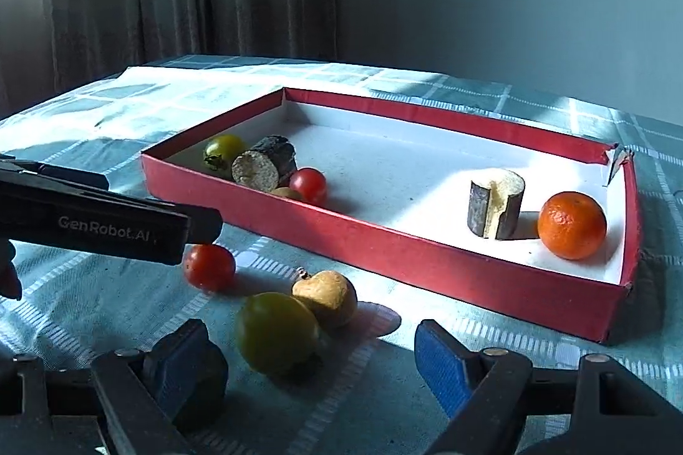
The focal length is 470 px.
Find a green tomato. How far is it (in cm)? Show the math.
Position in the image: (276, 328)
Edge pixels: (252, 296), (296, 364)
Apparent size = √((296 − 252)² + (364 − 296)²) = 81 px
Actual size ≈ 3.3 cm
Distance = focal length × actual size / apparent size = 470 × 3.3 / 81 = 19.1 cm
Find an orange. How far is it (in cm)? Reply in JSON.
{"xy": [571, 219], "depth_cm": 23.6}
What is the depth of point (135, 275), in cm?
25.4
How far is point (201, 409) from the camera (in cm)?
16.7
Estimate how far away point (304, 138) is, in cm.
41.4
